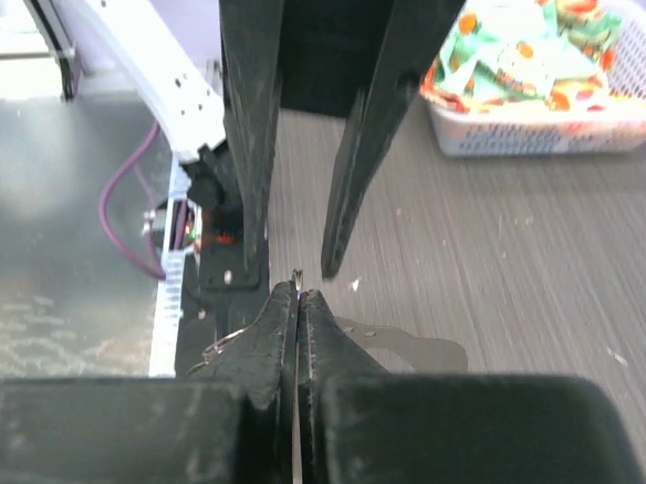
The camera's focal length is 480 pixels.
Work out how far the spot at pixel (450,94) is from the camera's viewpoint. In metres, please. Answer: approximately 0.560 m
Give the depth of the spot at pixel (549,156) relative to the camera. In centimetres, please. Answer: approximately 67.8 cm
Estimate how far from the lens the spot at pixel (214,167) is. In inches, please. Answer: approximately 18.3 in
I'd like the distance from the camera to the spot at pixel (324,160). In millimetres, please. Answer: approximately 664 mm
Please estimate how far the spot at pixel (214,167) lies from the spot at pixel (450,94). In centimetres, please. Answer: approximately 29.0 cm
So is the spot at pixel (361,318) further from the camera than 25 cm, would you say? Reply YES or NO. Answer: YES
